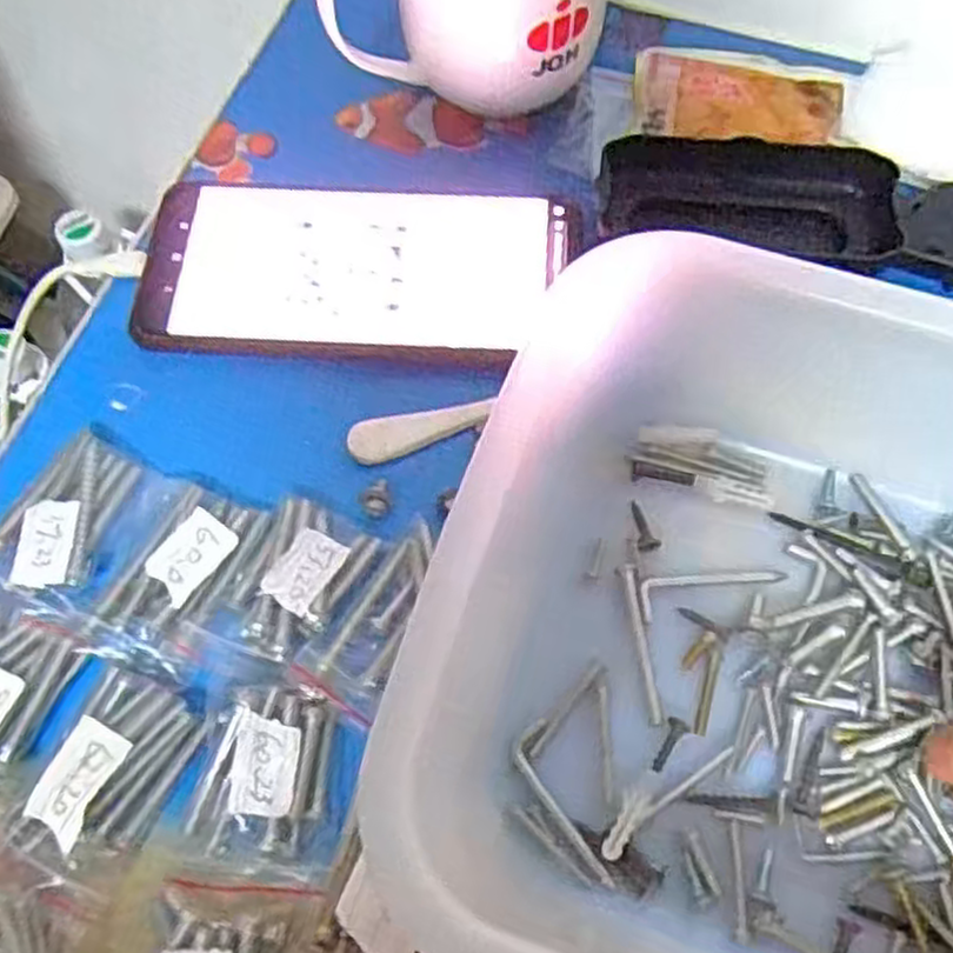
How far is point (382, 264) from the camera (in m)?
0.337
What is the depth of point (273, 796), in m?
0.254
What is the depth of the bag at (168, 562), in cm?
28.9
